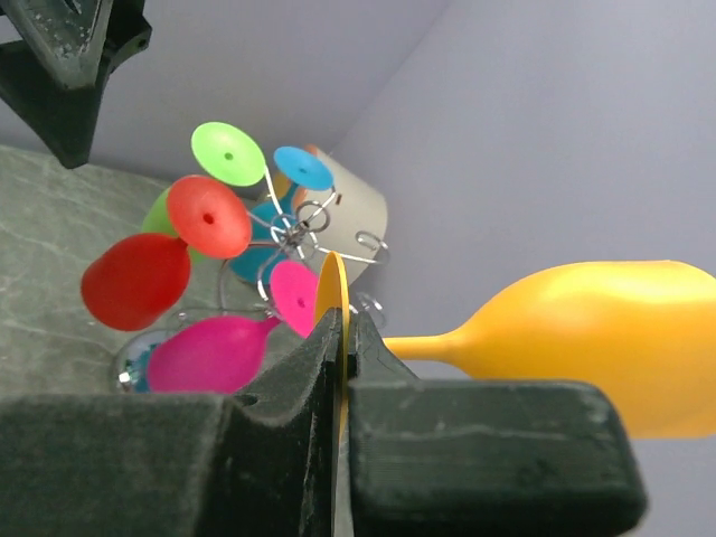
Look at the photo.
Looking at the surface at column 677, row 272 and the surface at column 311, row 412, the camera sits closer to the surface at column 311, row 412.
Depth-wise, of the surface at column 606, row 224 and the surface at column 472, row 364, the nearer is the surface at column 472, row 364.
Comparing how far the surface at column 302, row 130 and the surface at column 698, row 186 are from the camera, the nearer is the surface at column 698, row 186.
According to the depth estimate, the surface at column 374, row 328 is 12.5 centimeters from the camera.
